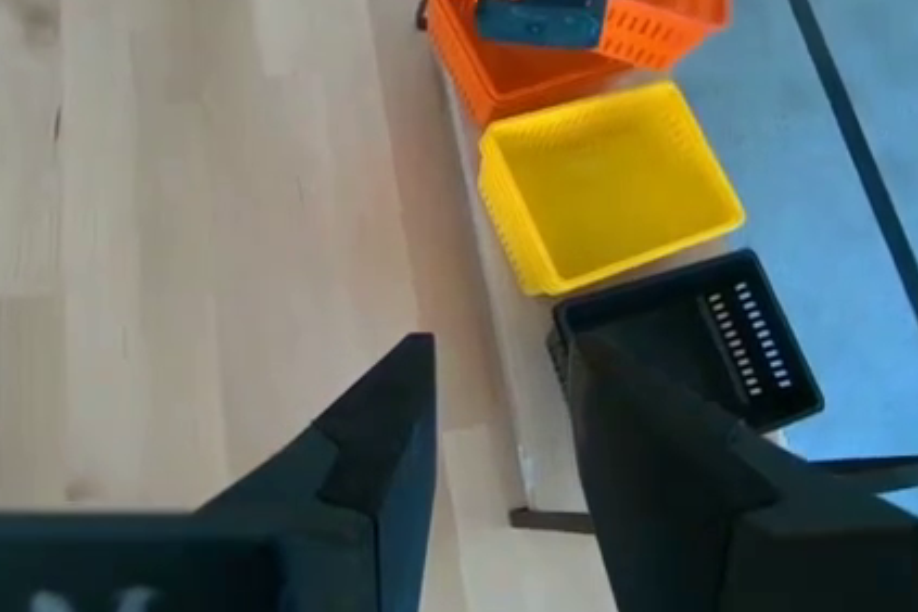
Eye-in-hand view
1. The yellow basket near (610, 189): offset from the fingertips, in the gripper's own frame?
12.5 cm to the right / 8.1 cm down / 40.2 cm forward
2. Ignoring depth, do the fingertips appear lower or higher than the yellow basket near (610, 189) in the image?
lower
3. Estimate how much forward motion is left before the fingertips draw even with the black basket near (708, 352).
approx. 34.7 cm
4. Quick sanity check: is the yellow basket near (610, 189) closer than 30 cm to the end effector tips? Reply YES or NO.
NO
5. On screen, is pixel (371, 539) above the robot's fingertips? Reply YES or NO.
NO
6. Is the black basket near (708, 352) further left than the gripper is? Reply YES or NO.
NO
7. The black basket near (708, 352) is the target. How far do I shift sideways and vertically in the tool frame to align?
19.1 cm to the right / 18.6 cm down
